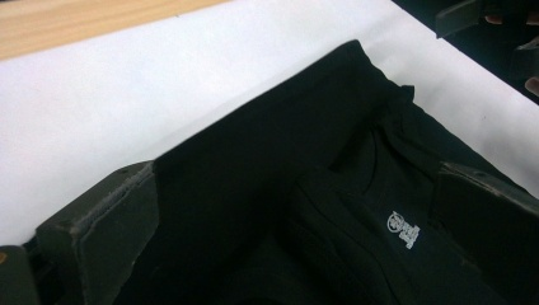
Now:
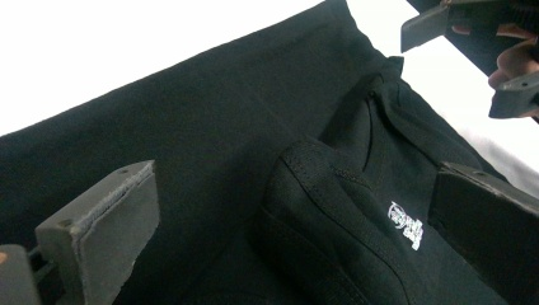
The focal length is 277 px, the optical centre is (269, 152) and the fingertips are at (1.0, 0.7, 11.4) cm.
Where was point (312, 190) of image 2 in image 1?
[317, 203]
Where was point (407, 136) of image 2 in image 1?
[408, 158]
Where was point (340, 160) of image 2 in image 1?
[338, 182]
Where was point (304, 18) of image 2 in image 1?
[322, 65]
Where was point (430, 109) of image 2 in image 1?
[440, 131]
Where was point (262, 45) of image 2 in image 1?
[287, 93]
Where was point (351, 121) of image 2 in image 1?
[357, 149]
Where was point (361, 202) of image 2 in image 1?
[355, 211]
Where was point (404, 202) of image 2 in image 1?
[405, 211]
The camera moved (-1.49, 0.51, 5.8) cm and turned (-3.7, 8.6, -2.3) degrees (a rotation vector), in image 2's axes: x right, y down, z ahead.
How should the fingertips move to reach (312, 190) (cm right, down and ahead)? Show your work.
Match in image 1: (317, 203)
Lens distortion: small
Corrected for the turn = (317, 203) rotated by (3.7, -8.6, 2.3) degrees = (273, 185)
Parallax in x = 273 - 312 = -39 px
Pixels from centre = 273 - 269 = 4 px
Depth = (focal length · move right - pixels from centre · move ahead) / parallax = (277 · (-1.49) - 4 · 5.8) / (-39) = (-412.73 - 23.2) / (-39) = -435.93 / (-39) = 11.2 cm
Right of the camera = (x - centre x) · depth / focal length = (312 - 269) · 11.2 / 277 = 1.7 cm
Down from the camera = (y - centre y) · depth / focal length = (190 - 152) · 11.2 / 277 = 1.5 cm
From the fingertips = (right, down, depth) - fingertips = (1.7, 1.5, 11.2) - (1.0, 0.7, 11.4) = (0.7, 0.8, -0.2) cm
Between the fingers? yes
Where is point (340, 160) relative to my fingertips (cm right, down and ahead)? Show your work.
Match in image 1: (338, 182)
Lens distortion: small
Corrected for the turn = (338, 182) rotated by (3.7, -8.6, 2.3) degrees = (294, 165)
Parallax in x = 294 - 340 = -46 px
Pixels from centre = 294 - 269 = 25 px
Depth = (focal length · move right - pixels from centre · move ahead) / parallax = (277 · (-1.49) - 25 · 5.8) / (-46) = (-412.73 - 145) / (-46) = -557.73 / (-46) = 12.1 cm
Right of the camera = (x - centre x) · depth / focal length = (340 - 269) · 12.1 / 277 = 3.1 cm
Down from the camera = (y - centre y) · depth / focal length = (160 - 152) · 12.1 / 277 = 0.3 cm
From the fingertips = (right, down, depth) - fingertips = (3.1, 0.3, 12.1) - (1.0, 0.7, 11.4) = (2.1, -0.4, 0.7) cm
Between the fingers? maybe
